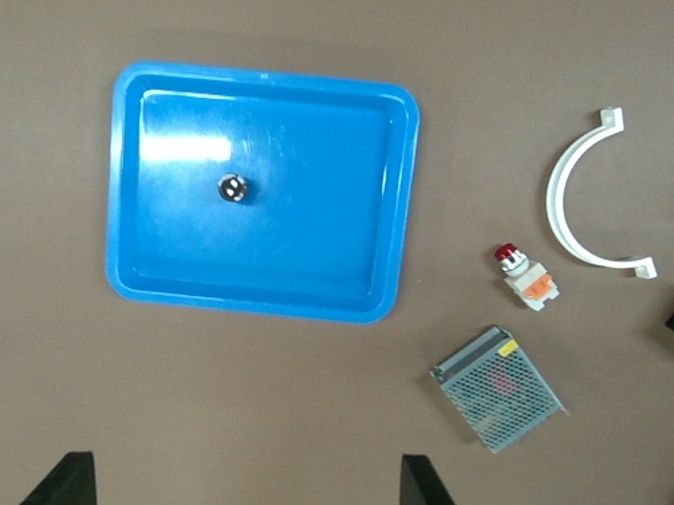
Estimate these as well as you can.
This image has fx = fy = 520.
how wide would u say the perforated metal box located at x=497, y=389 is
9.8 cm
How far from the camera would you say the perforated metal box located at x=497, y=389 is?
60.0 cm
